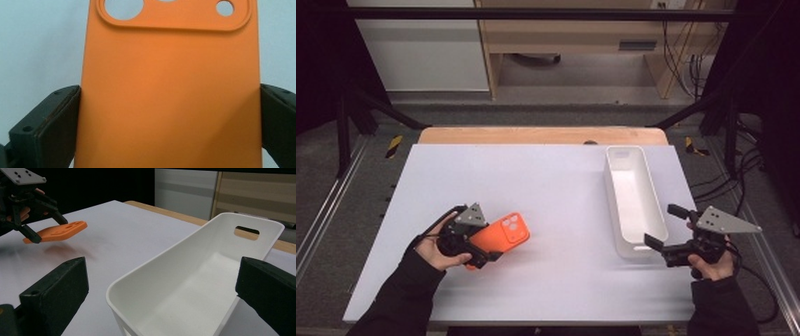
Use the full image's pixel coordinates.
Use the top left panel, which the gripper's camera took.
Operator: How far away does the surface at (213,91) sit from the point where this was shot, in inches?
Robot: I'd estimate 3 in.
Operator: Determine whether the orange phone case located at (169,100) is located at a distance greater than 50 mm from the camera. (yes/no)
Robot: yes
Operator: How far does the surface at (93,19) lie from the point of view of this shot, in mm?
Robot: Somewhere near 87 mm.
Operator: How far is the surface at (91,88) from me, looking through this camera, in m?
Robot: Somewhere near 0.08 m.
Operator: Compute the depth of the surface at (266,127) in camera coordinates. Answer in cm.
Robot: It's about 8 cm away.
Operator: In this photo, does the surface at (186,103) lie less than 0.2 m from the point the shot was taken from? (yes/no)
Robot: yes
